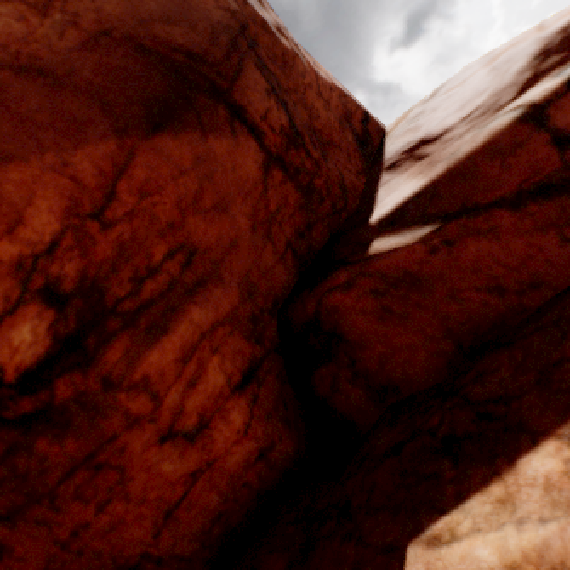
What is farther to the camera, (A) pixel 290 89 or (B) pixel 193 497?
(A) pixel 290 89

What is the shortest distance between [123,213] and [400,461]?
11.8 feet

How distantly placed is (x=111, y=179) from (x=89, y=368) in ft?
5.87

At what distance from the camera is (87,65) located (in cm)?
567

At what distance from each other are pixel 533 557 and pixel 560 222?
3.71 metres

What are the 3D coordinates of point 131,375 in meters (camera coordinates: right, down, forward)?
(-1.44, 0.82, 5.58)

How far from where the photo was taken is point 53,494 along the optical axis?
19.2ft

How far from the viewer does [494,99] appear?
26.3ft

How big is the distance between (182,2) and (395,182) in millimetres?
3898

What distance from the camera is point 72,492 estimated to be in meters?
5.90

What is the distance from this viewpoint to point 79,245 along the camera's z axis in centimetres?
518

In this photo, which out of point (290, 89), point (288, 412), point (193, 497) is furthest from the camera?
point (290, 89)

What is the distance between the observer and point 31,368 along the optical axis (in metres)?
5.15

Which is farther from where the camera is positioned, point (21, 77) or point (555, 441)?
point (21, 77)

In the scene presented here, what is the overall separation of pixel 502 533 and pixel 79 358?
12.7ft

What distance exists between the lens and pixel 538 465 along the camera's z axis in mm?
4569

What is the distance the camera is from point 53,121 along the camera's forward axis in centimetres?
532

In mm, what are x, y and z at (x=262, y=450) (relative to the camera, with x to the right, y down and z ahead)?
(-213, 1794, 6494)

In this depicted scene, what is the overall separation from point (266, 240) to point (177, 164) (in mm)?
1682

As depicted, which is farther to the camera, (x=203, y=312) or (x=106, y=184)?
(x=203, y=312)

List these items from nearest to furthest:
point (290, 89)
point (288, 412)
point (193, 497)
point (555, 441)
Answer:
point (555, 441) → point (193, 497) → point (288, 412) → point (290, 89)

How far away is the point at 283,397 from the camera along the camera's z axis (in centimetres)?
702

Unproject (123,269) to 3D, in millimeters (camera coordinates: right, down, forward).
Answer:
(-1521, -187, 5401)
